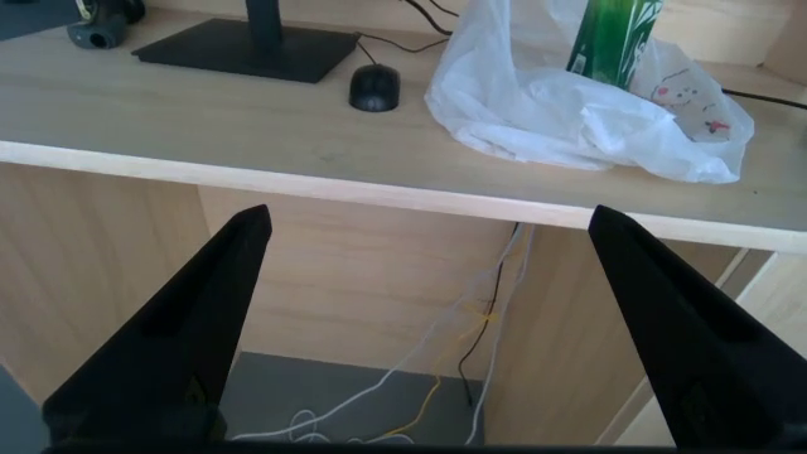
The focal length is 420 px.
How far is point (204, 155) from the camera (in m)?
0.318
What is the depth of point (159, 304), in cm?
8.4
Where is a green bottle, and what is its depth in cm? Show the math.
Location: (615, 30)
Endpoints: (580, 23), (644, 45)
Size in pixels = √((644 − 580)² + (45 − 23)²) = 68 px
True size ≈ 6.0 cm
Distance = focal length × true size / size in pixels = 420 × 6.0 / 68 = 37.1 cm
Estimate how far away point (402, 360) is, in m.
1.150
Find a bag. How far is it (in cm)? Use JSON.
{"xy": [554, 102], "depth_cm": 30.1}
